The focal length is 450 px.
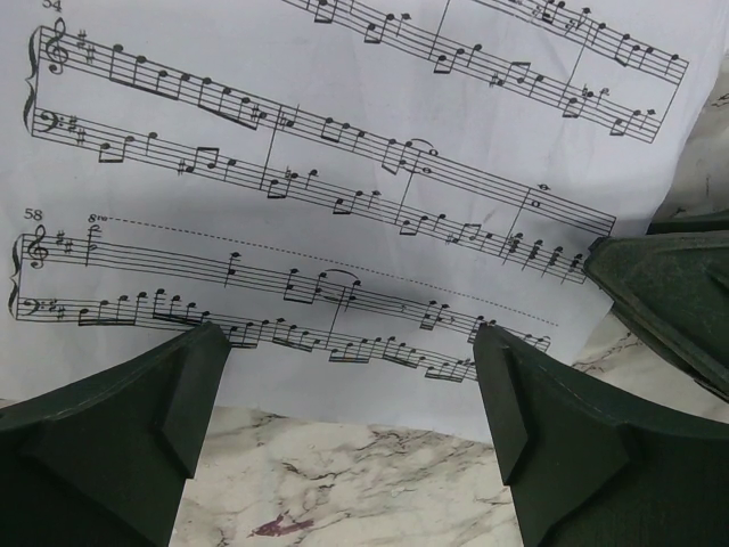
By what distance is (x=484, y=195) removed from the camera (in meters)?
0.163

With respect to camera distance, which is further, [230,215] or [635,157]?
[635,157]

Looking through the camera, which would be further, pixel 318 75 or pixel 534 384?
pixel 318 75

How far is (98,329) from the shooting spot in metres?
0.139

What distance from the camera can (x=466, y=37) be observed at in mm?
138

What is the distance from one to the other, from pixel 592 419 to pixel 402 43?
0.377ft

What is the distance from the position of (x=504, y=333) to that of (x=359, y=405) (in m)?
0.077

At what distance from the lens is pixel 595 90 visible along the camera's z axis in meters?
0.159

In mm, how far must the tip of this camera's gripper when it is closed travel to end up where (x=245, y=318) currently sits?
36

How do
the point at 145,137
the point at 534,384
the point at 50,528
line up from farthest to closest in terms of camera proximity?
1. the point at 145,137
2. the point at 534,384
3. the point at 50,528

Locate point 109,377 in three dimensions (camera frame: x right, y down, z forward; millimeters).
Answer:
(-56, 21, 95)

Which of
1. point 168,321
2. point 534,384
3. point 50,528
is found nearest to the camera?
point 50,528

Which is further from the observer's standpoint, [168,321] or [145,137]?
[168,321]

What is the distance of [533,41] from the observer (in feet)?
0.476

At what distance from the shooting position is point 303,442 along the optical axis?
18.3 cm

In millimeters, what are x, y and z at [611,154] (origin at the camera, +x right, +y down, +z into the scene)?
(93, -48, 169)

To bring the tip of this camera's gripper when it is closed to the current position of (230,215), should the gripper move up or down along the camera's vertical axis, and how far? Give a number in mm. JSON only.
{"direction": "up", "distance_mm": 38}

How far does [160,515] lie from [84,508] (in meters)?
0.032

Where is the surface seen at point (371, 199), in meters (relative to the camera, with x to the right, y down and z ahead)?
(0.001, -0.027, 0.150)

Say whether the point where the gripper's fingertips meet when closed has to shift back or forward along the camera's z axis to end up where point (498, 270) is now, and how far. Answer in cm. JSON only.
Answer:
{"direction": "forward", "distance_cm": 2.9}

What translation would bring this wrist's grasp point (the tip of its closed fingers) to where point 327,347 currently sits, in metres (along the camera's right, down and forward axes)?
(-0.009, 0.007, 0.019)

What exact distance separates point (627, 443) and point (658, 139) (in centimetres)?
15.6

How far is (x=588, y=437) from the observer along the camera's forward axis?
7.7 cm

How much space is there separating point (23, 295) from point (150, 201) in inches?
1.82

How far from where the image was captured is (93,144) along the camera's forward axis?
11.9cm

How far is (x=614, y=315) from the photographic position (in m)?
0.210

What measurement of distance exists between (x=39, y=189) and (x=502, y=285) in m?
0.159
